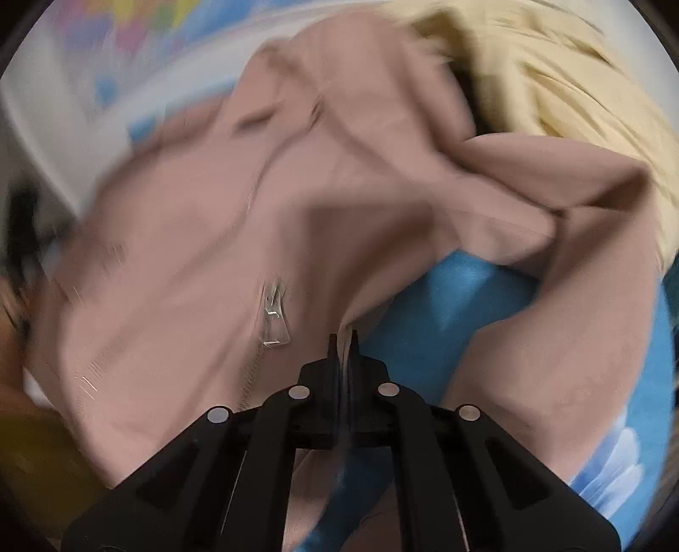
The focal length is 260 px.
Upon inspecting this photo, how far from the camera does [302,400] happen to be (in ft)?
0.243

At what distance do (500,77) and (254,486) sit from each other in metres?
0.244

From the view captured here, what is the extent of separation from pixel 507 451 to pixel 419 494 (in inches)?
1.14

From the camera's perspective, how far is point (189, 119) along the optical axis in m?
0.316

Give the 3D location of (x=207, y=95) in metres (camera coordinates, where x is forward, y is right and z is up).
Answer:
(0.364, -0.252, 0.346)

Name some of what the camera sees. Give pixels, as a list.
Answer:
- pale yellow garment (552, 64)
- jacket (212, 212)

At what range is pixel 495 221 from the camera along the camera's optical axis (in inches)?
6.15

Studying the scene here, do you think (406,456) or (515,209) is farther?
(515,209)

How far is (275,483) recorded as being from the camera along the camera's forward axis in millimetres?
44

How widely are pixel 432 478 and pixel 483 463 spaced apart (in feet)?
0.048

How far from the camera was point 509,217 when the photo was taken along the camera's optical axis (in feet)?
0.500

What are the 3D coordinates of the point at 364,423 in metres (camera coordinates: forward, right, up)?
(0.070, 0.007, -0.044)

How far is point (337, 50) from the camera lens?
159 millimetres

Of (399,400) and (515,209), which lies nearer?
(399,400)

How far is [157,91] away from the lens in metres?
0.349

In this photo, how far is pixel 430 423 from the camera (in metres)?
0.063

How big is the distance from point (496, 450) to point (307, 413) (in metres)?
0.057

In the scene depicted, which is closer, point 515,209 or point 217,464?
point 217,464
